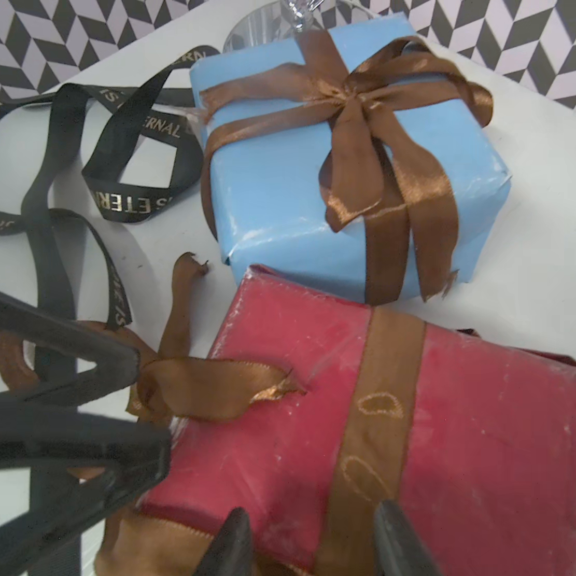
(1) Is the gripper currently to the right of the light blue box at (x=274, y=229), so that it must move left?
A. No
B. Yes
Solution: B
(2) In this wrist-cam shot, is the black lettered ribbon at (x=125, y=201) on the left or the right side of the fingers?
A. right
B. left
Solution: B
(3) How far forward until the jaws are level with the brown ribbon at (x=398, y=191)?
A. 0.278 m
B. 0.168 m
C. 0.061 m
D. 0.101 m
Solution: D
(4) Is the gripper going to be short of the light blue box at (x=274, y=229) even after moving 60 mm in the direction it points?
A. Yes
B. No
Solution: A
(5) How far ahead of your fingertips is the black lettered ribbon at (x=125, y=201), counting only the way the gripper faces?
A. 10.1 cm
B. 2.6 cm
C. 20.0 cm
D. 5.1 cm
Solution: C
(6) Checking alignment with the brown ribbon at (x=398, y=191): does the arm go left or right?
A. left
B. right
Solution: B
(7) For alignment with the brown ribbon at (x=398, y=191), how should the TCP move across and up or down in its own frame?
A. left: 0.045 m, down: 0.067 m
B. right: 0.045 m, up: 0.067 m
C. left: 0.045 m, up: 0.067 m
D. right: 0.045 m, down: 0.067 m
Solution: B
